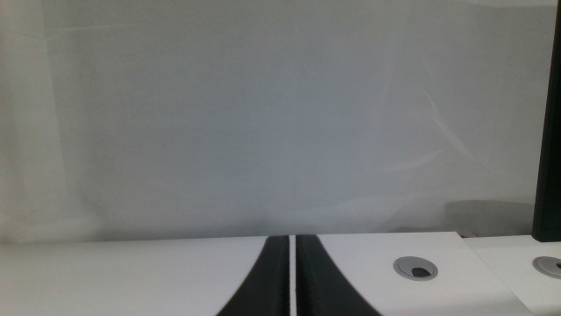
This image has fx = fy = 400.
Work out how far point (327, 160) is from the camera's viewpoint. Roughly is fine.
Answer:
about 63 cm
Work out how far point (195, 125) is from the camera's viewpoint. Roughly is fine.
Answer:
about 59 cm
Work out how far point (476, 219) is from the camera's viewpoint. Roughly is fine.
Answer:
about 70 cm
